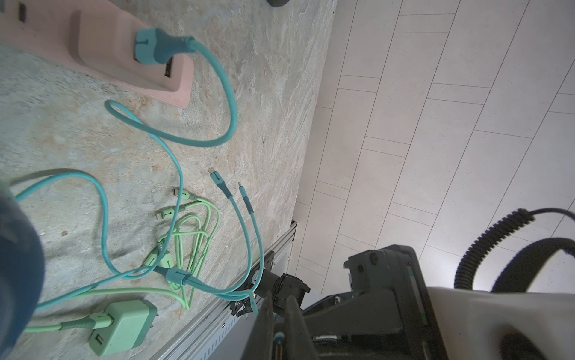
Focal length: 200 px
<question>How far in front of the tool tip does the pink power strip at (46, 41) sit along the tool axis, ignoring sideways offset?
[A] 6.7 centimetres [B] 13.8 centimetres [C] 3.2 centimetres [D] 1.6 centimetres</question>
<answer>A</answer>
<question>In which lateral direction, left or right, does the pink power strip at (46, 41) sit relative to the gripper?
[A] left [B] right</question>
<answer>A</answer>
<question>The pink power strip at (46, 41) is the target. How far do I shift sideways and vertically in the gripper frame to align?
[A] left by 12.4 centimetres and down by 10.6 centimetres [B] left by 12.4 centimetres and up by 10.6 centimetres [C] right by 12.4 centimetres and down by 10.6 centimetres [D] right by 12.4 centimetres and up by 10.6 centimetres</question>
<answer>B</answer>
